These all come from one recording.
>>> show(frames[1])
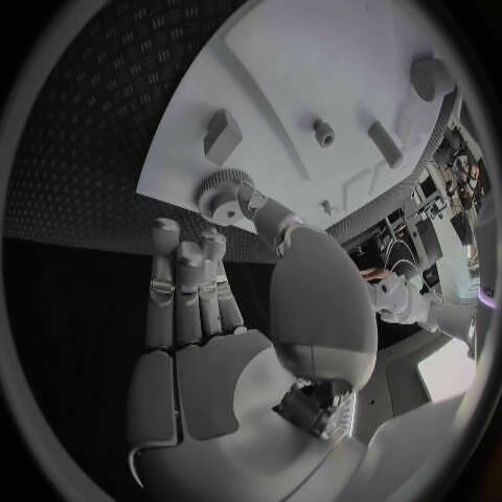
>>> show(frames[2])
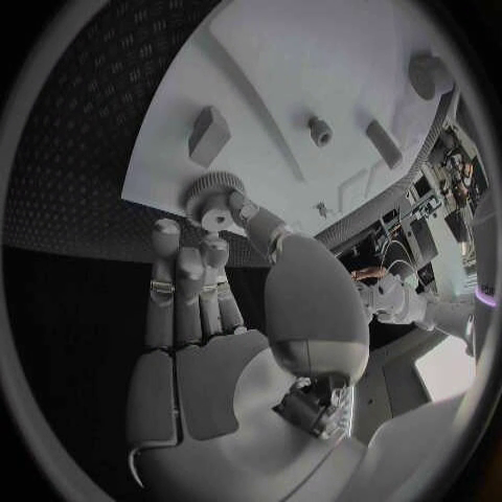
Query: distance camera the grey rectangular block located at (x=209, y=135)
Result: around 5.7 centimeters
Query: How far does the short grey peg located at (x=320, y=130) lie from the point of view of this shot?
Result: around 6.7 centimeters
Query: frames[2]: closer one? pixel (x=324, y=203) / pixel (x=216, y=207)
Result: pixel (x=216, y=207)
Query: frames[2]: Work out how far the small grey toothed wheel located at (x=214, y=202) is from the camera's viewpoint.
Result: around 10.9 centimeters
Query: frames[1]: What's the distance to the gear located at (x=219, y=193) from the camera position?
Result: around 11.9 centimeters
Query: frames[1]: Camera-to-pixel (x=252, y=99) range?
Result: around 7.1 centimeters
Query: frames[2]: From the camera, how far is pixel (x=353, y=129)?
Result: around 8.3 centimeters
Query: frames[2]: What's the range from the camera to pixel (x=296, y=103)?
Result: around 6.4 centimeters
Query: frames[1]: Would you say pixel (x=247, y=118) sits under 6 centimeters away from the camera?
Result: no
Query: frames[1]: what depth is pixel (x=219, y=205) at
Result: around 11.7 centimeters
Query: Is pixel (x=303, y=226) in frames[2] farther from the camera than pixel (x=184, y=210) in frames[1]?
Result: yes
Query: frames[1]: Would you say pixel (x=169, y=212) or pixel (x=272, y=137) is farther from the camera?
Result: pixel (x=169, y=212)
